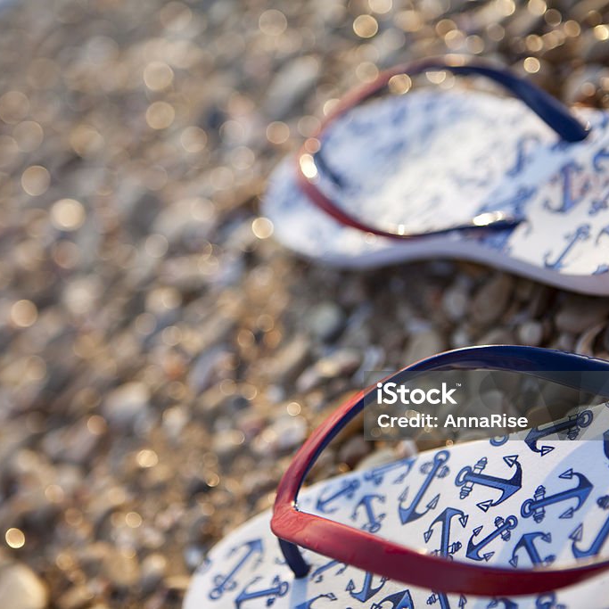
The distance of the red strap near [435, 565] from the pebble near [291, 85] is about 315 mm.
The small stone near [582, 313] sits 329 mm from the camera.
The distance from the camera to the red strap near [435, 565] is 251 mm.
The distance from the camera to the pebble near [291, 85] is 519 mm.
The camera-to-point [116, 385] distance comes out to 441 mm.
